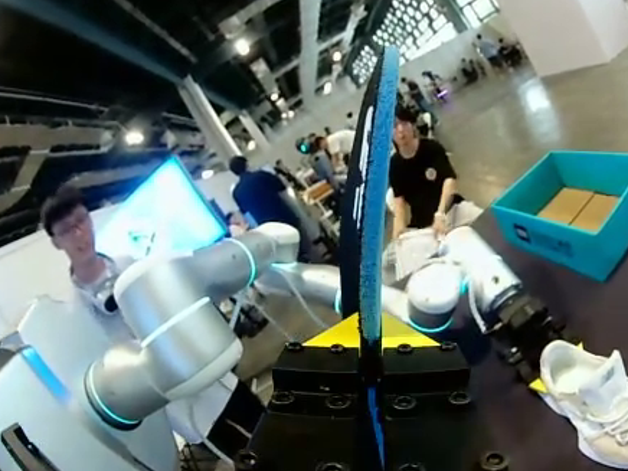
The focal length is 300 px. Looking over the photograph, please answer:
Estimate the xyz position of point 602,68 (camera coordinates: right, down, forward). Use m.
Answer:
(4.693, -2.729, 2.695)

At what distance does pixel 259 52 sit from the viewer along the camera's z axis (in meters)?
6.38

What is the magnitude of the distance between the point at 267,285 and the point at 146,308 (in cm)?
39.9

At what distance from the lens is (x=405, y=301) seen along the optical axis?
571mm

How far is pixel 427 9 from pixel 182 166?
23.535 ft

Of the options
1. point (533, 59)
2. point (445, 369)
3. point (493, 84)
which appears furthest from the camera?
point (493, 84)

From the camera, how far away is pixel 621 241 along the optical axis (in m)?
0.39

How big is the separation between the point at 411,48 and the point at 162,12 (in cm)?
591.3

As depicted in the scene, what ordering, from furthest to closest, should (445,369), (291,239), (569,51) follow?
(569,51) > (291,239) > (445,369)

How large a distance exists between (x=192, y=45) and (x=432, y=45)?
18.756ft

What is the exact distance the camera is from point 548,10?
302.6 centimetres

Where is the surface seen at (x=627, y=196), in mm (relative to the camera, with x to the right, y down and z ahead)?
(621, -58, 360)

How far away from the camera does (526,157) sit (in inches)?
103.35

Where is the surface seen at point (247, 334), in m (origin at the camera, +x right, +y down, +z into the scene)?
(-0.898, 1.281, 3.730)

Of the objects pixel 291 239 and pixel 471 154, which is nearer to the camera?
pixel 291 239

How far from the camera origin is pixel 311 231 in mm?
3415

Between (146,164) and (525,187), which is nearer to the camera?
(525,187)

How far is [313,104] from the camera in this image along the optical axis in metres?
7.00

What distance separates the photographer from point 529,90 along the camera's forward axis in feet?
14.29

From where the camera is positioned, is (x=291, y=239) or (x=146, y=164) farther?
(x=146, y=164)

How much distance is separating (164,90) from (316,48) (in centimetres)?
378.9

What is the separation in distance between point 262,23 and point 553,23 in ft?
19.68

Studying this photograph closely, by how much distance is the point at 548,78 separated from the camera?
13.741 ft
